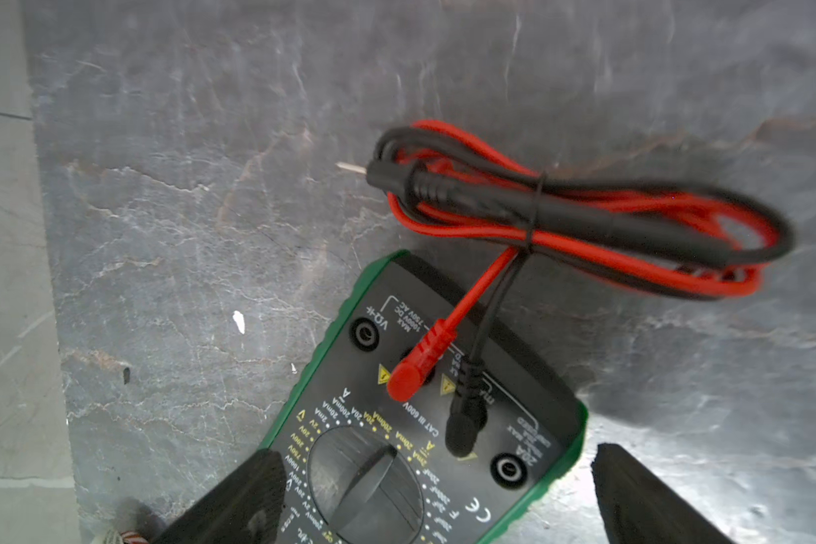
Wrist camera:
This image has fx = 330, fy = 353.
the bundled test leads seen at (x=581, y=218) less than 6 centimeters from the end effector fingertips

no

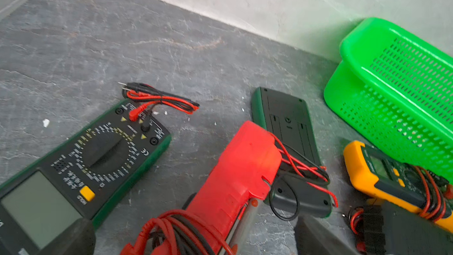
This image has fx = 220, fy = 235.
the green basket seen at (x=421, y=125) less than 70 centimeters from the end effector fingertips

yes

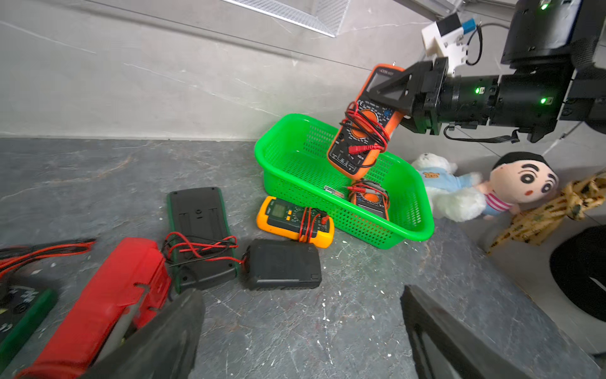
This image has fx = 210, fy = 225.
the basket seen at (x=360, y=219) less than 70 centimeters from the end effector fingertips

yes

